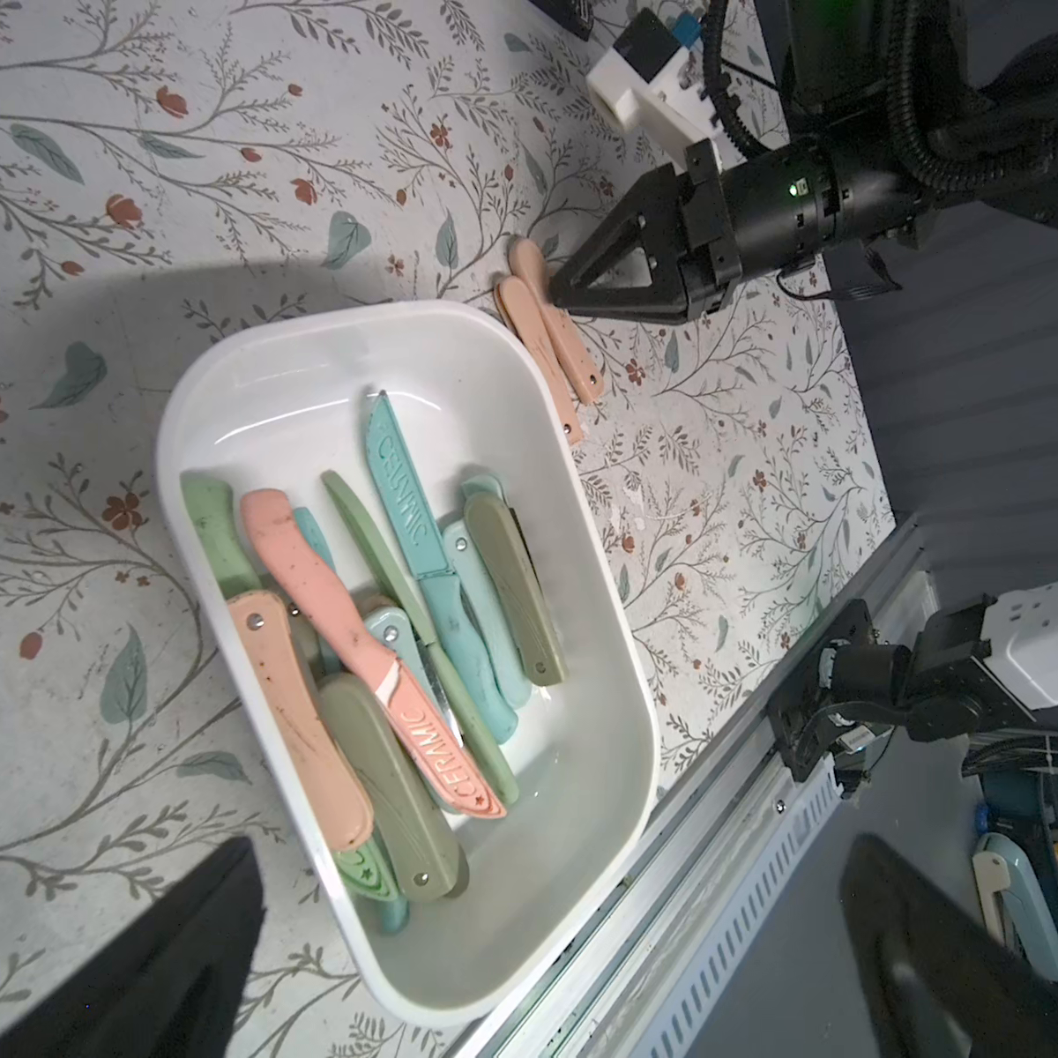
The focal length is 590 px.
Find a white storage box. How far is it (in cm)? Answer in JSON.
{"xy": [264, 420], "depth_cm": 25.2}
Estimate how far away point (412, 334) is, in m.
0.251
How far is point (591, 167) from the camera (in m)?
0.417
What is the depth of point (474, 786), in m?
0.270
